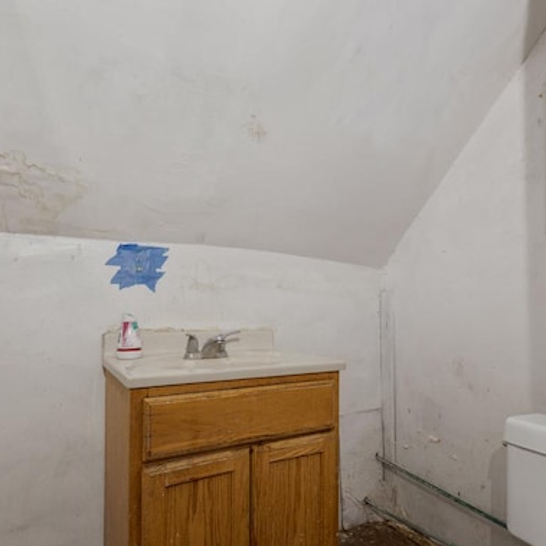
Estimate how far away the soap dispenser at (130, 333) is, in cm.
137.1
